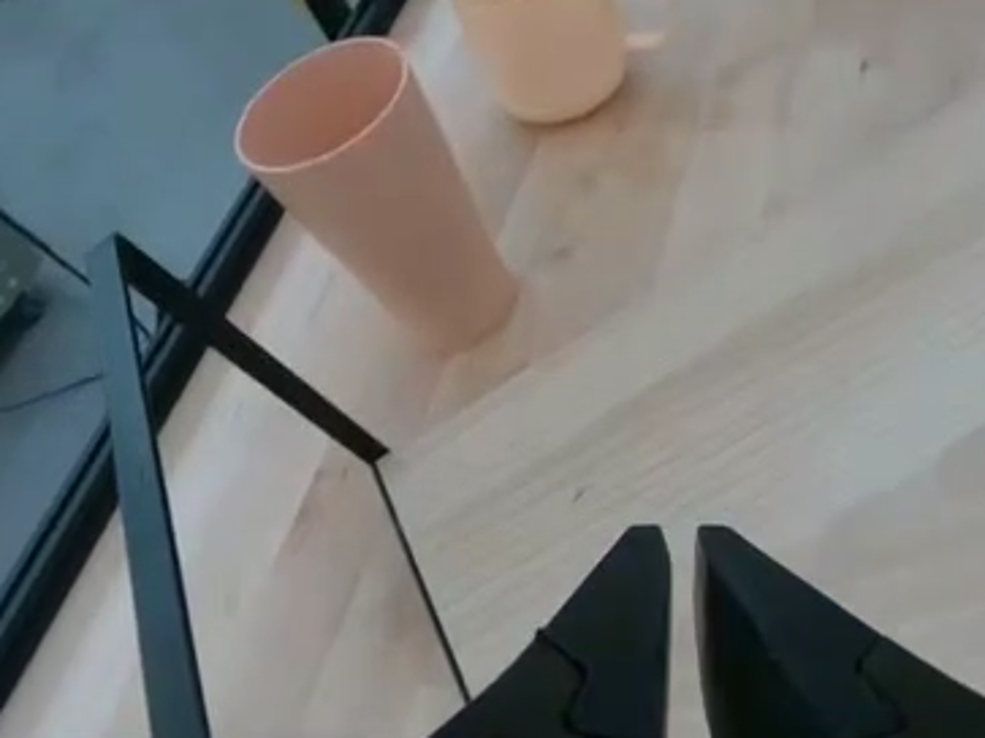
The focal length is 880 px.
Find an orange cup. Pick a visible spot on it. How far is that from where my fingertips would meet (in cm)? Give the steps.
Where the fingertips would meet: pixel (683, 571), depth ≈ 11.0 cm
Orange cup: pixel (440, 275), depth ≈ 38.8 cm
Forward = object depth − fingertip depth = 38.8 − 11.0 = 27.8 cm
Right of the fingertips ≈ -8.1 cm
Down from the fingertips ≈ -8.2 cm
Distance = √(forward² + right² + down²) = √(27.8² + (-8.1)² + (-8.2)²) = 30.1 cm
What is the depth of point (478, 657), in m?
0.29
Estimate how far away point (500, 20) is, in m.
0.44
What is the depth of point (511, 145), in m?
0.50
